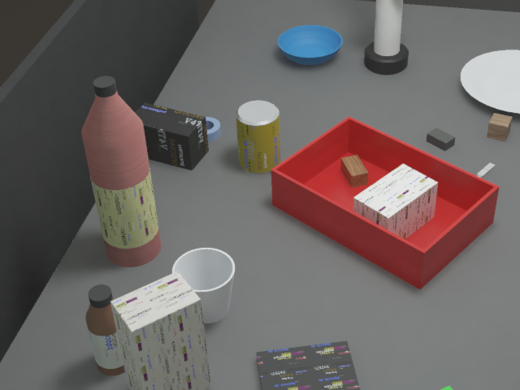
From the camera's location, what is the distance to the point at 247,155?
4.964 ft

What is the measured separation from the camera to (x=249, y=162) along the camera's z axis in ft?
4.991

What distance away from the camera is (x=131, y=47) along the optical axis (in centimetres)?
175.4

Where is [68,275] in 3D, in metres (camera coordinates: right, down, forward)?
(-0.296, 0.125, 1.357)

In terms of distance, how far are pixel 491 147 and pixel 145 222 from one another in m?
0.649

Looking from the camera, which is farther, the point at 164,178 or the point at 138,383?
the point at 164,178

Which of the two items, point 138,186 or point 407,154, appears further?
point 407,154

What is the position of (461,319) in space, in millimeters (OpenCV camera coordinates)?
(289, 179, 1256)

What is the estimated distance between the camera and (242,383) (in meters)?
1.183

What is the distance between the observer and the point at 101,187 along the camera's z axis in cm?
127.2

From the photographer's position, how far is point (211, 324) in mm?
1268

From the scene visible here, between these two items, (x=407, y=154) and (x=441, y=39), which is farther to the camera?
(x=441, y=39)

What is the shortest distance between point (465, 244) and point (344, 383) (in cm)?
34.0

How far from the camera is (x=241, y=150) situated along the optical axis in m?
1.518

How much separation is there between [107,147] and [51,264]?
1.240 ft

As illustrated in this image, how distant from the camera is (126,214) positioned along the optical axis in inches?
51.11

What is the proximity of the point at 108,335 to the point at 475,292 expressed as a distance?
539 mm
